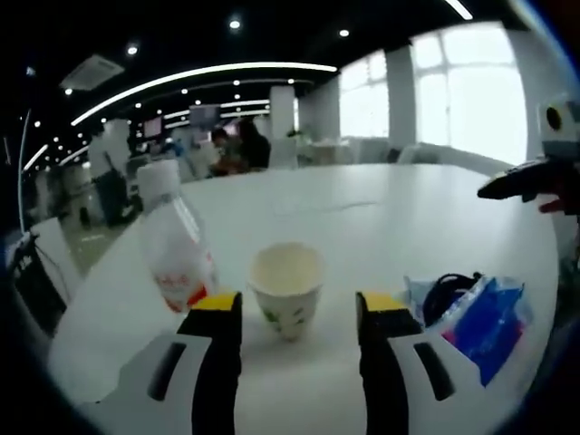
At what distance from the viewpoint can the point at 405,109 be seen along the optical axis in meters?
2.373

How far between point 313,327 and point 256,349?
64mm

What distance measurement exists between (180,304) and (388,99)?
361.7cm

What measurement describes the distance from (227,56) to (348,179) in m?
4.179

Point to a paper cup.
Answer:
(287, 288)

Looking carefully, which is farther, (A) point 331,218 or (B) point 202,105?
(B) point 202,105

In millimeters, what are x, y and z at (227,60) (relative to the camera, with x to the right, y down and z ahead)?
(-1540, -3317, 2998)

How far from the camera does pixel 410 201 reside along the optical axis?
1.697ft

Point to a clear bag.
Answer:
(478, 315)

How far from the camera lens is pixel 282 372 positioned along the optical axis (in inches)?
5.09

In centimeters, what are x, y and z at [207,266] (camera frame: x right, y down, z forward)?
(-6.8, 4.1, 13.0)

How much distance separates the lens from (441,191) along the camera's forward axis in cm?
61.7

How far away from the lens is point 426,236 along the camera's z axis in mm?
327

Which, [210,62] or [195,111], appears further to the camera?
[210,62]

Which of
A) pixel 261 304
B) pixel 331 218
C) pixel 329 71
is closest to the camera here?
pixel 261 304

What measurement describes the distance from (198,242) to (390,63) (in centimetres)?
377.0

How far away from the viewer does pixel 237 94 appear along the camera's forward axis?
4.916m

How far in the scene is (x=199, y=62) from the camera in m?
2.708

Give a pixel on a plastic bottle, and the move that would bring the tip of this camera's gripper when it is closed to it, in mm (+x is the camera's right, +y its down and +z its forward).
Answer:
(174, 243), offset (-79, -30, -16)

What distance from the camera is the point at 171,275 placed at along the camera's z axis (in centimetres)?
10.7
